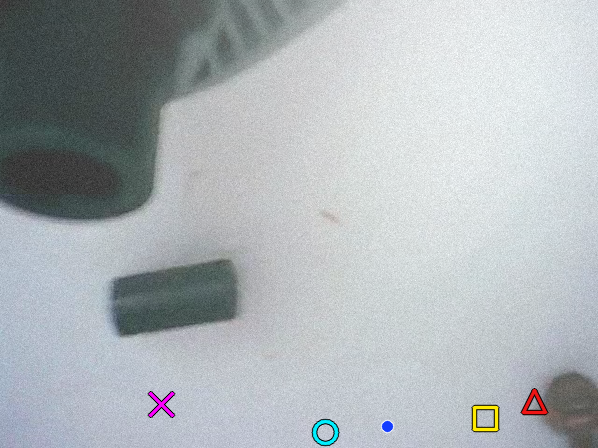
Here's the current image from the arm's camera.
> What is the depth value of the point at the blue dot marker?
22.0 cm.
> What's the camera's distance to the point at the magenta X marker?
21.7 cm.
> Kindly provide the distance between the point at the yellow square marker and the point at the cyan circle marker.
8.8 cm.
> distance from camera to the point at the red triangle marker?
23.3 cm.
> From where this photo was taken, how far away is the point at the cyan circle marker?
21.6 cm.
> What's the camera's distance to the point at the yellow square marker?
22.8 cm.
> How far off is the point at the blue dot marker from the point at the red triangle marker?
8.4 cm.
